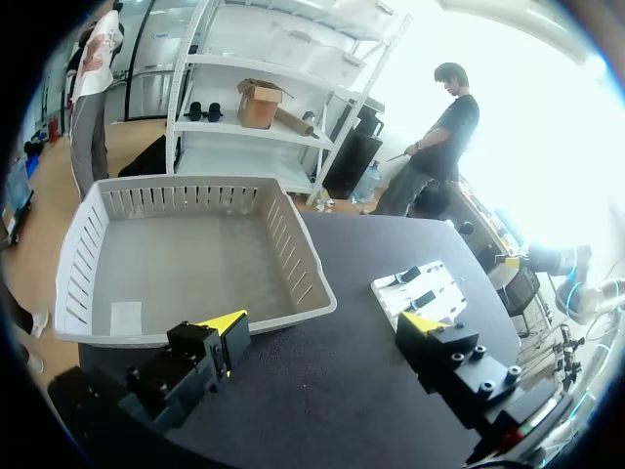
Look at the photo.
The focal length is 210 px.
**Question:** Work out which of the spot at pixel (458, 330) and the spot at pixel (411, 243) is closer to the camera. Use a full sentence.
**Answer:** Between the spot at pixel (458, 330) and the spot at pixel (411, 243), the one closer to the camera is the spot at pixel (458, 330).

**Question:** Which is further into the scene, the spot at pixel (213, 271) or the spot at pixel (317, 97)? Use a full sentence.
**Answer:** Ranking the spot at pixel (213, 271) and the spot at pixel (317, 97) by depth, the farther comes out as the spot at pixel (317, 97).

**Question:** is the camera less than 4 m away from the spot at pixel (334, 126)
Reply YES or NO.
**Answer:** YES

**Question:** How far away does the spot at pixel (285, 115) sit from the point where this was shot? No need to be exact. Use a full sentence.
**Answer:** The photo places the spot at pixel (285, 115) at a depth of 1.2 m.

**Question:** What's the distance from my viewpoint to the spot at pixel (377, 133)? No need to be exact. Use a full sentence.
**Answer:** The camera sees the spot at pixel (377, 133) at a depth of 1.6 m.

